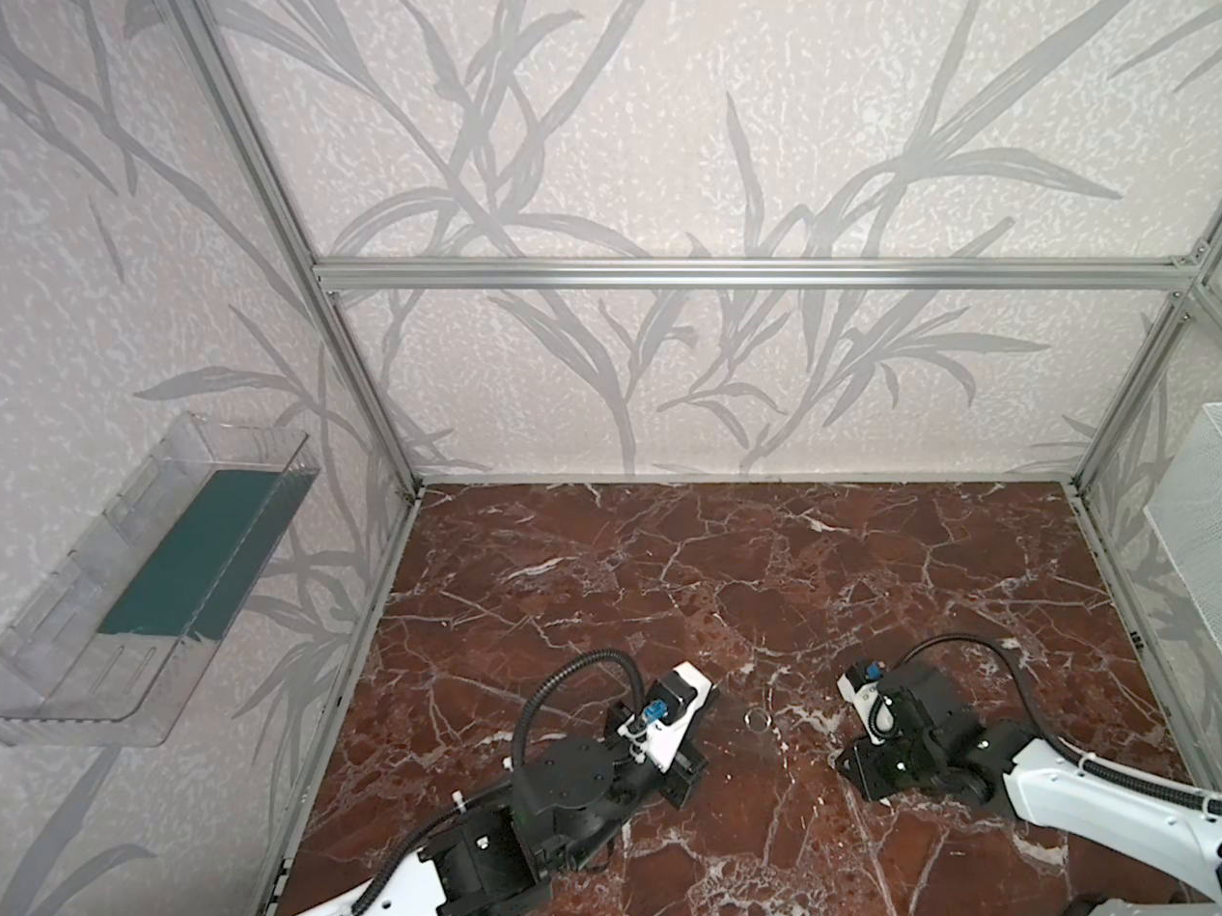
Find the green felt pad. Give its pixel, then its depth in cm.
(213, 556), 65.5 cm
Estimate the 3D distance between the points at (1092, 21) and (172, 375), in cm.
105.1
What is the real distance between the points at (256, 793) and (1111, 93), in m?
1.323
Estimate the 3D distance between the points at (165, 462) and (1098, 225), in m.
1.147
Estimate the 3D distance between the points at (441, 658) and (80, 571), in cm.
44.1
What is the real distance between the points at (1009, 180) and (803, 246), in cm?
26.5
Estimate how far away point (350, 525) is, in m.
1.108
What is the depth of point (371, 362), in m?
1.080
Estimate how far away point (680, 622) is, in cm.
105.8
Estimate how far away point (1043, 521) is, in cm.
119.4
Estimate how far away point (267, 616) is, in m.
0.904
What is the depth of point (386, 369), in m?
1.093
